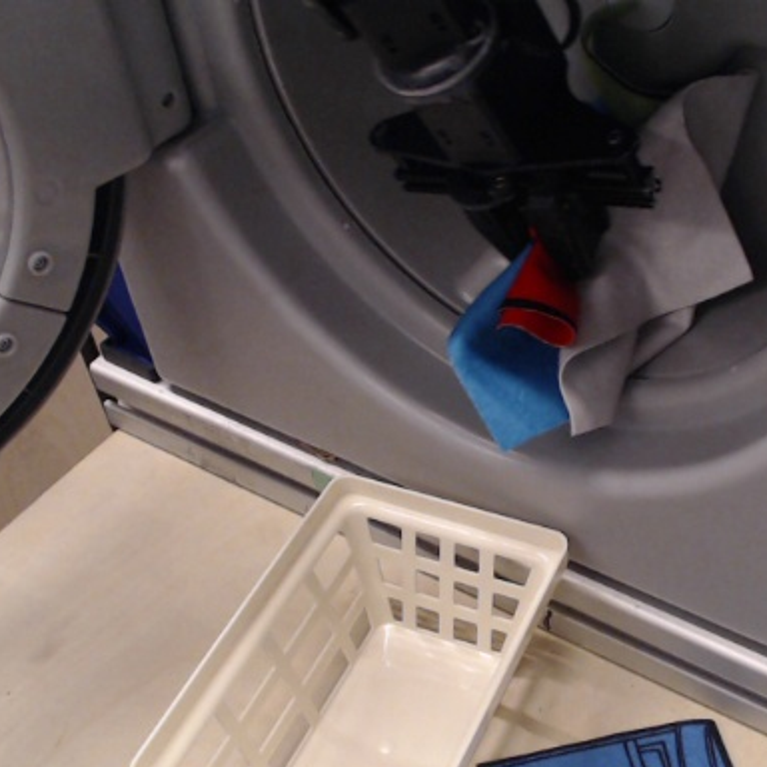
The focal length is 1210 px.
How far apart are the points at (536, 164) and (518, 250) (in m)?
0.059
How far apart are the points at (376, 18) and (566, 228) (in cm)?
10.3
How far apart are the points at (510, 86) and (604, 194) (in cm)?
4.9
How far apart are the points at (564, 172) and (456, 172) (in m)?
0.043
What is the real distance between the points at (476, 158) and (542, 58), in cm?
3.8
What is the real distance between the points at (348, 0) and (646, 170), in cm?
11.2
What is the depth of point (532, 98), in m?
0.392
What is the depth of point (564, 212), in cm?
40.8
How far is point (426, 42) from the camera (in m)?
0.351
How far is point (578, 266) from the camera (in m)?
0.443
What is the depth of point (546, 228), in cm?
42.2
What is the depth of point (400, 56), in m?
0.355
